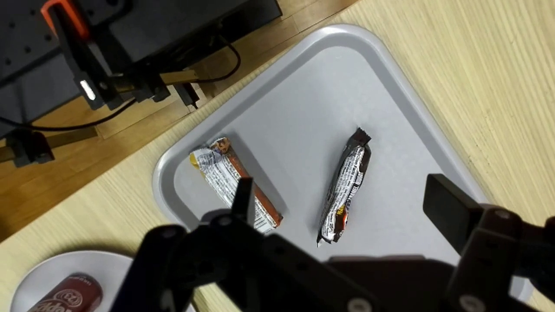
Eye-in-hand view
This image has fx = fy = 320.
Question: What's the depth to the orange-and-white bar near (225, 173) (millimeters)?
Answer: Seen from the camera, the orange-and-white bar near (225, 173) lies at a depth of 341 mm.

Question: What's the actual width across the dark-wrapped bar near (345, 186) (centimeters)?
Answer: Edge to edge, the dark-wrapped bar near (345, 186) spans 2.8 cm.

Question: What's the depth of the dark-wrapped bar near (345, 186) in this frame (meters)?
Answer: The camera is separated from the dark-wrapped bar near (345, 186) by 0.344 m.

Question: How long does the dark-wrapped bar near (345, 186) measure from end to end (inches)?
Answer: The longest visible dimension of the dark-wrapped bar near (345, 186) is 5.1 in.

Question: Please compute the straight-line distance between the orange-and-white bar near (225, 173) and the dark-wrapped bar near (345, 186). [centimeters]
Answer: The real-world distance between the orange-and-white bar near (225, 173) and the dark-wrapped bar near (345, 186) is approximately 13.0 cm.

